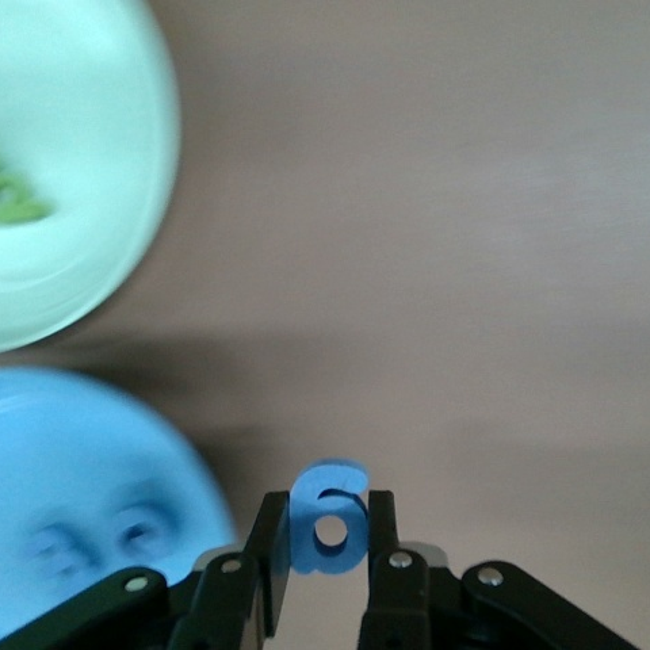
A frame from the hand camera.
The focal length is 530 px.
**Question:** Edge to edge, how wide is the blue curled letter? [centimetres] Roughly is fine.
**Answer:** 2 centimetres

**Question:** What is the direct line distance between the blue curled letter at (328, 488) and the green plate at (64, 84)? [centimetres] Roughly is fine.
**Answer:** 24 centimetres

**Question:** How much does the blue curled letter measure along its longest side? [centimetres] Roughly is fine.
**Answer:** 3 centimetres

